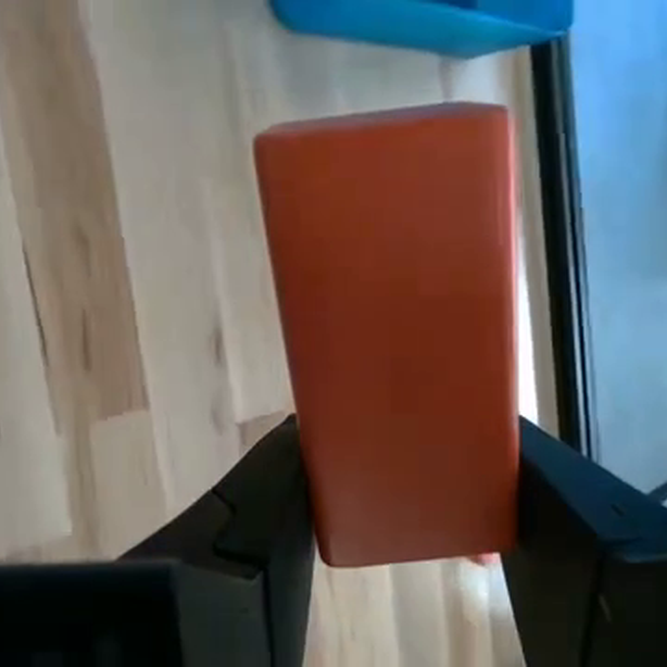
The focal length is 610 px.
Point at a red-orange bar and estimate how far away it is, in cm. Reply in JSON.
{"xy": [386, 184], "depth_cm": 7.2}
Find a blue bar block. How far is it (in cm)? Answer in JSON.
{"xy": [464, 28], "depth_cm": 34.8}
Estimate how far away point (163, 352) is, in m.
0.298
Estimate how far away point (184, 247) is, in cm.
30.2
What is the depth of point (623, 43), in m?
1.988
